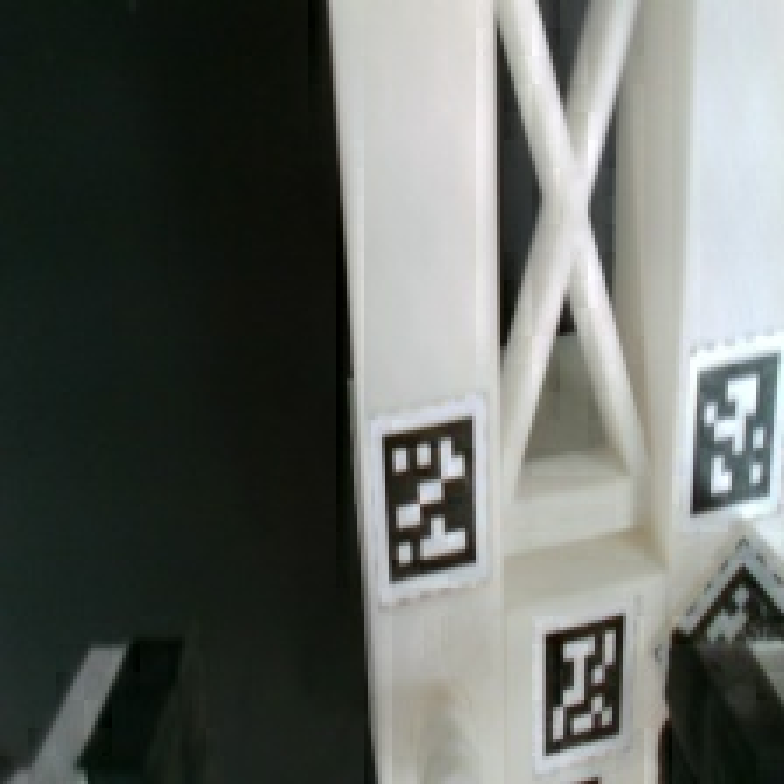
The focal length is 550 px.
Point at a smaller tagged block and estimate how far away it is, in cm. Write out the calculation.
Location: (428, 467)
Opposite edges: (372, 501), (484, 499)
Apparent size = √((484 - 372)² + (501 - 499)²) = 112 px
True size ≈ 2.6 cm
Depth = focal length × true size / apparent size = 550 × 2.6 / 112 = 12.8 cm
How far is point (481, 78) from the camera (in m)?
0.115
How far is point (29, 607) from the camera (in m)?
0.209
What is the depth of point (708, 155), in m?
0.119
